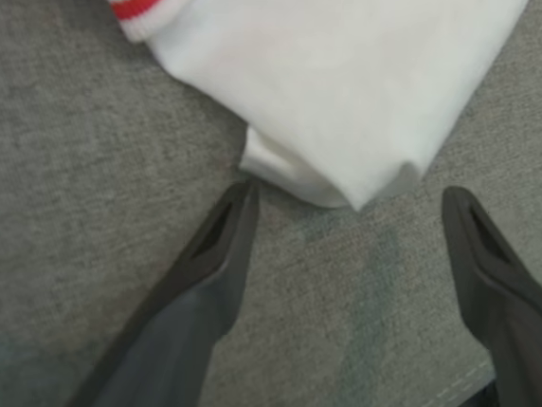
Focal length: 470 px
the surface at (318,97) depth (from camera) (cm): 9.2
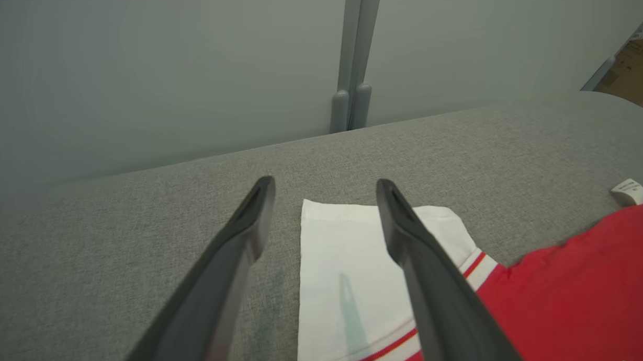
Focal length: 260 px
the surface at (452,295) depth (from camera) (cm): 6.2
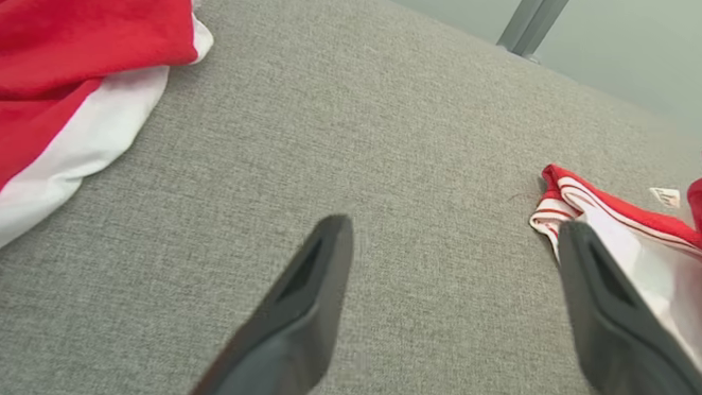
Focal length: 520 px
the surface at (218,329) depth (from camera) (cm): 19.8
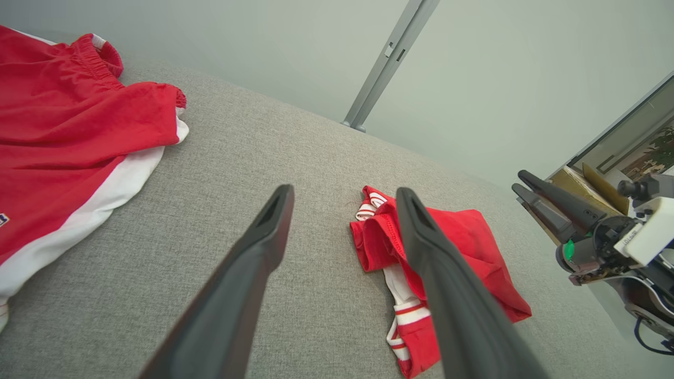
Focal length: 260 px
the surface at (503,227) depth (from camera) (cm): 46.3
